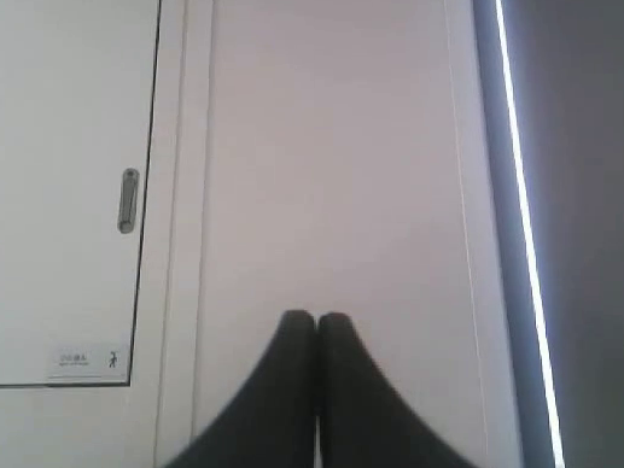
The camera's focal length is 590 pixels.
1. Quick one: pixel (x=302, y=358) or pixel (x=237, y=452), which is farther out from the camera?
Pixel (x=302, y=358) is more distant.
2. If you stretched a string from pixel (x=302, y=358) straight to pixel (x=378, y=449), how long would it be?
Roughly 0.026 m in a straight line.
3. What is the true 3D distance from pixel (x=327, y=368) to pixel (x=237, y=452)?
That's roughly 0.026 m.
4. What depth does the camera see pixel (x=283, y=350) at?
About 0.099 m from the camera.
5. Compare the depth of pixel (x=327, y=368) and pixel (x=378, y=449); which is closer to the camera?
Pixel (x=378, y=449) is the nearer one.
